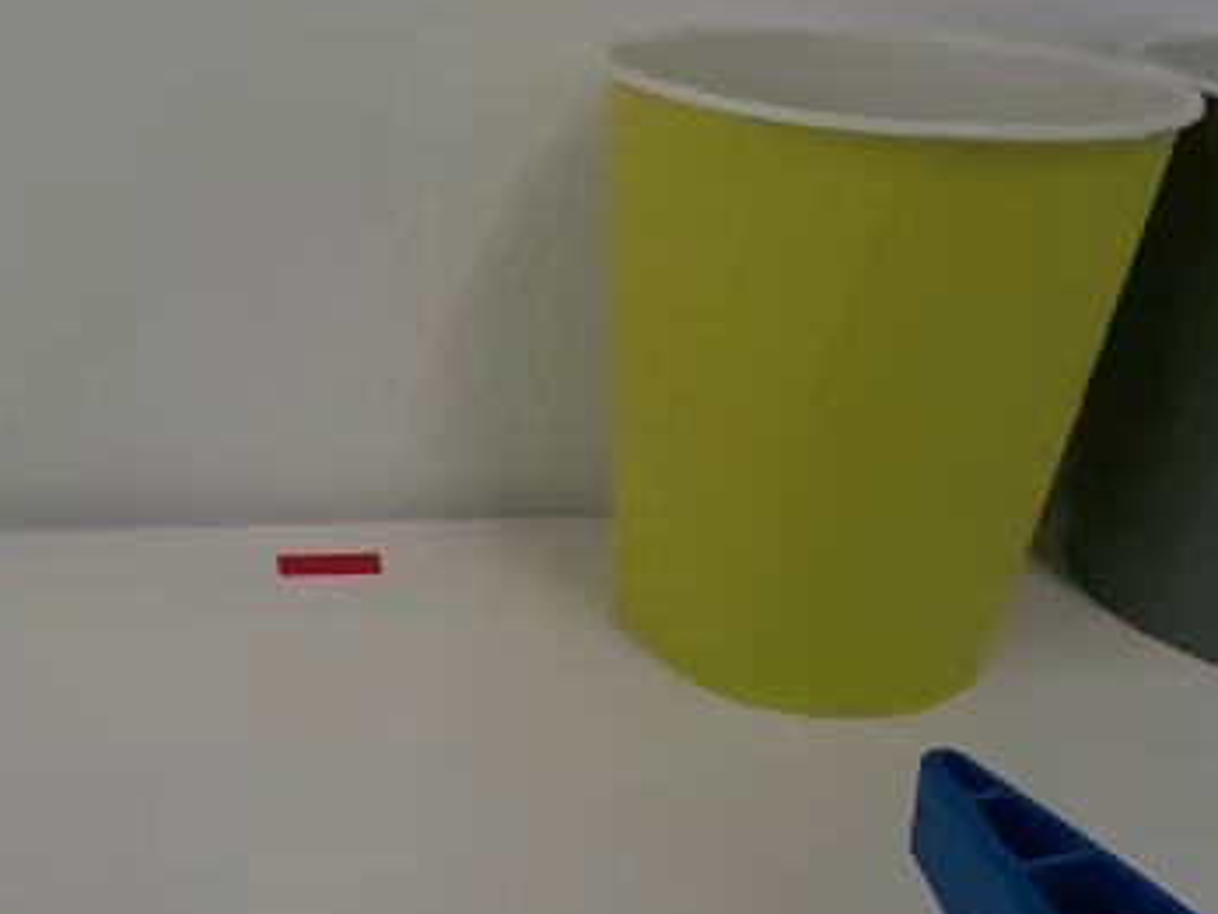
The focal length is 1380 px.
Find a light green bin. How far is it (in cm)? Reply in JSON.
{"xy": [869, 358], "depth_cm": 44.7}
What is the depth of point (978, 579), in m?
0.506
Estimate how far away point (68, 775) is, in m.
0.475
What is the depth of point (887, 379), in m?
0.450
